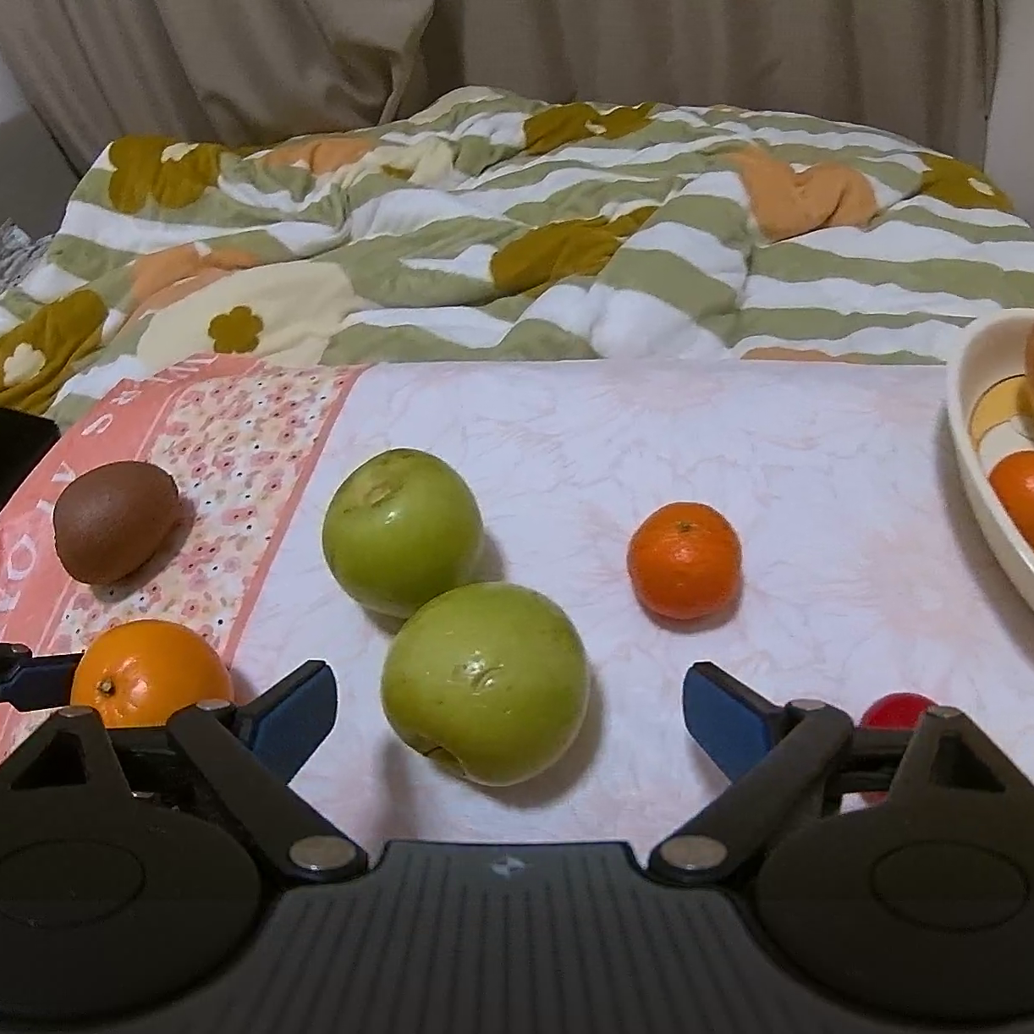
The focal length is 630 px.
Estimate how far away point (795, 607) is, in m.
0.188
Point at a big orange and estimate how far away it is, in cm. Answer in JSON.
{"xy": [141, 670], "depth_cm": 16.0}
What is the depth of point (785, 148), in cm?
79.4
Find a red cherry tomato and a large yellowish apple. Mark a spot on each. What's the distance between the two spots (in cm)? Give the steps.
Red cherry tomato: pixel (893, 712), depth ≈ 14.2 cm
Large yellowish apple: pixel (485, 689), depth ≈ 14.4 cm
Gap across the image ≈ 11.1 cm
Depth gap = 14.4 - 14.2 = 0.2 cm
Distance = √(gap across the image² + depth gap²) = √(11.1² + 0.2²) = 11.1 cm
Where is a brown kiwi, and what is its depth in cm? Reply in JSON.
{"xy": [113, 517], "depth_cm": 22.5}
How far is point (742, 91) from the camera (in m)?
1.004
